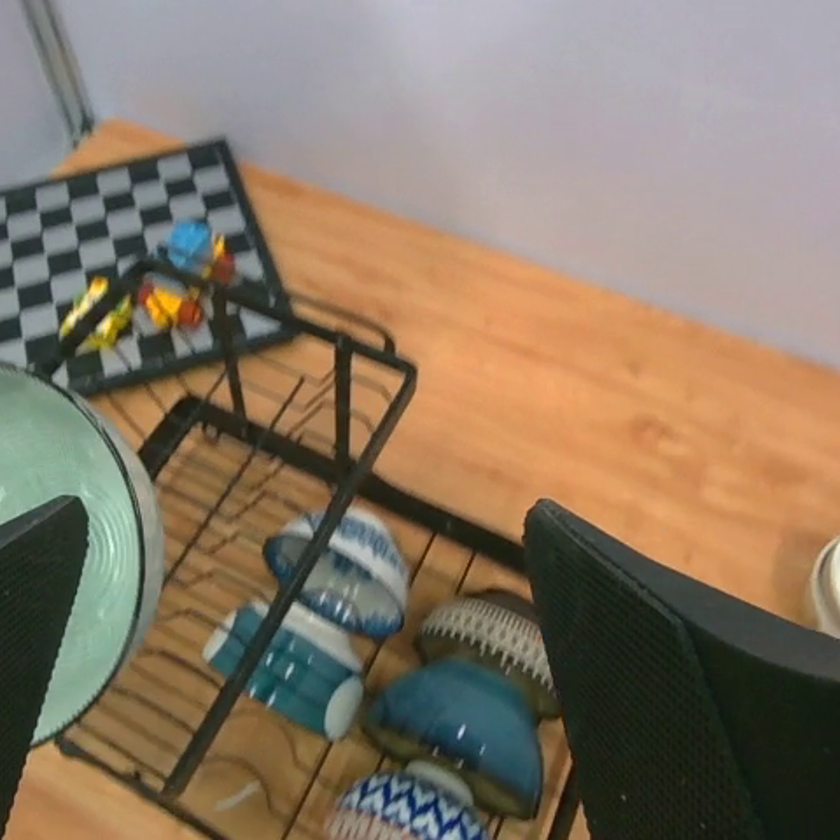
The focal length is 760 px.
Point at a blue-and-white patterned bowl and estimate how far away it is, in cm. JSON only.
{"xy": [398, 805], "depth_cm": 43.9}
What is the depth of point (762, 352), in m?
0.75
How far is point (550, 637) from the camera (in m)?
0.13
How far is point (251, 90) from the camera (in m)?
0.82
